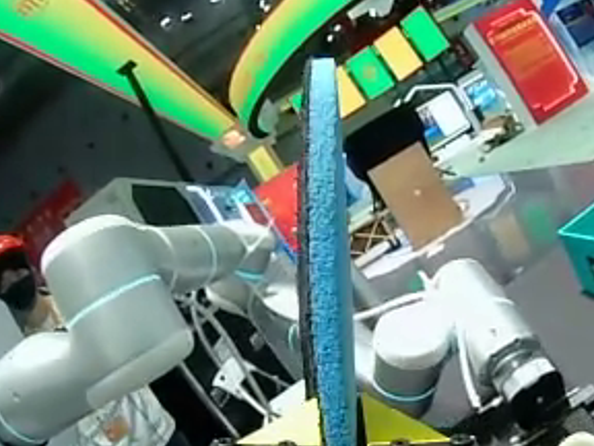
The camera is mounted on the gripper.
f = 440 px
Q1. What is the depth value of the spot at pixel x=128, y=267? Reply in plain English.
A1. From the lens, the spot at pixel x=128, y=267 is about 0.45 m away.

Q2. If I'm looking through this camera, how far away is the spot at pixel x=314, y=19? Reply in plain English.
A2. The camera sees the spot at pixel x=314, y=19 at a depth of 7.23 m.

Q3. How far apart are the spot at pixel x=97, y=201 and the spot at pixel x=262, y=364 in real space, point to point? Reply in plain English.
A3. The distance separating the spot at pixel x=97, y=201 and the spot at pixel x=262, y=364 is roughly 3.72 m.

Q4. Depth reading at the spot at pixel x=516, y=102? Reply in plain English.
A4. From the lens, the spot at pixel x=516, y=102 is about 6.84 m away.

